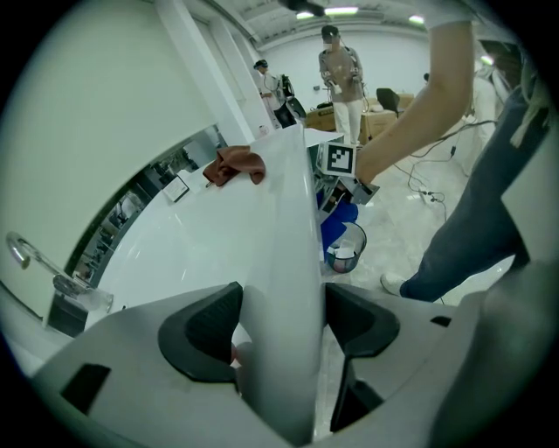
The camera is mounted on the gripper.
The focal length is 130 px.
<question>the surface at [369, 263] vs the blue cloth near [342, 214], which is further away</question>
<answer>surface at [369, 263]</answer>
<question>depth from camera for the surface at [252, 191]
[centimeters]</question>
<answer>17.7</answer>
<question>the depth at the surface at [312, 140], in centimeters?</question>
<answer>53.1</answer>
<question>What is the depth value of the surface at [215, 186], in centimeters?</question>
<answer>26.8</answer>
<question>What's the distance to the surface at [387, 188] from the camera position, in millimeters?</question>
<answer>1054</answer>
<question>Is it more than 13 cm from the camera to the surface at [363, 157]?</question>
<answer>yep</answer>
